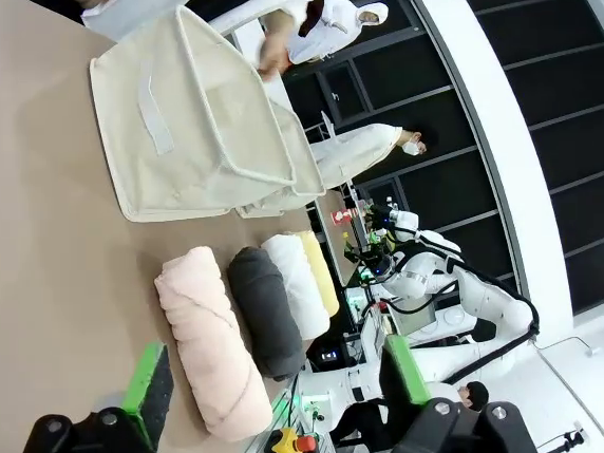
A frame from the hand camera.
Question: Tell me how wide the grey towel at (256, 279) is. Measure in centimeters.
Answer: Maybe 6.7 centimeters.

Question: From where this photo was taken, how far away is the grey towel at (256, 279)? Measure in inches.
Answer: 21.8 inches, roughly.

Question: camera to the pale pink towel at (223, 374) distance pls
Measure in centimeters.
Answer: Close to 38.0 centimeters.

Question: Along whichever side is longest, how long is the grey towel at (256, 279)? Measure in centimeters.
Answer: 20.5 centimeters, roughly.

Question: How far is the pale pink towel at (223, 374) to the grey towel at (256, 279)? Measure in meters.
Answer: Close to 0.194 meters.

